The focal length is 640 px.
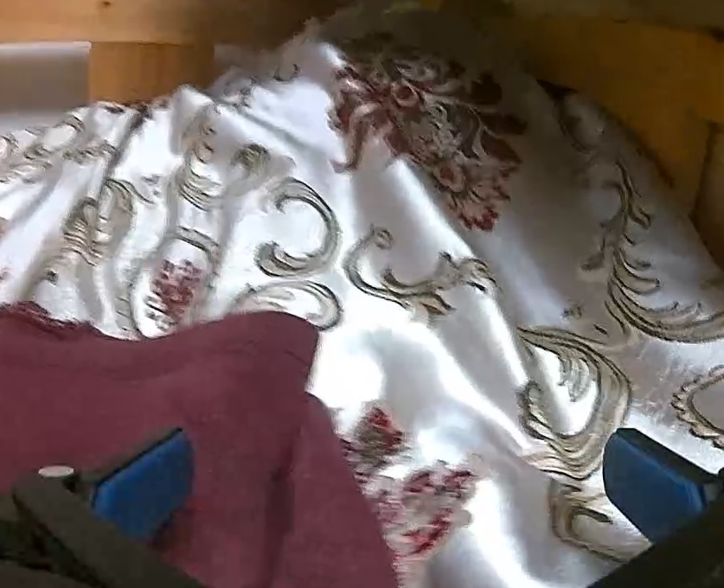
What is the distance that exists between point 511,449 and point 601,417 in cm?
4.2

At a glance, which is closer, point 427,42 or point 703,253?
point 703,253

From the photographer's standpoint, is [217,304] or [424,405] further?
[217,304]

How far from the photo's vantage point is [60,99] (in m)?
0.559

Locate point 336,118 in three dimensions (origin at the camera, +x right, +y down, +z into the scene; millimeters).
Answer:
(-17, -109, 389)

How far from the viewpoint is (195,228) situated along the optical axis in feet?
1.156

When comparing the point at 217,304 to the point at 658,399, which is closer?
the point at 658,399

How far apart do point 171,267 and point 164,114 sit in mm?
176

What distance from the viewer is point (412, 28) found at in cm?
45.3

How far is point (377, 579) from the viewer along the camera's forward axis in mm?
137

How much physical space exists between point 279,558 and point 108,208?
0.927 feet

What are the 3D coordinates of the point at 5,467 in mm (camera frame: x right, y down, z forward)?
(-122, 59, 191)

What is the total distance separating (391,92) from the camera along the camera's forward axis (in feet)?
1.325

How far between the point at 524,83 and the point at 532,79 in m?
0.011

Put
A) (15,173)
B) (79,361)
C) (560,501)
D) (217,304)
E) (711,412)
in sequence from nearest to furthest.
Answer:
(560,501)
(711,412)
(79,361)
(217,304)
(15,173)

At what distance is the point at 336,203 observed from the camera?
13.75 inches

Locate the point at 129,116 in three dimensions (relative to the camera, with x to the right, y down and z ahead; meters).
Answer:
(-0.185, -0.139, 0.471)

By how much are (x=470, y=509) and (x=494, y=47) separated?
38.9cm

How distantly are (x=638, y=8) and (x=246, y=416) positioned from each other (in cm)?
36.6

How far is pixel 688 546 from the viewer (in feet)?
0.219

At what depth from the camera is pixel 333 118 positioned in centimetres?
39.1

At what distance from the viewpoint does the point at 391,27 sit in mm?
453

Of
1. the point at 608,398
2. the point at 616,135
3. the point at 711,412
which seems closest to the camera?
the point at 711,412
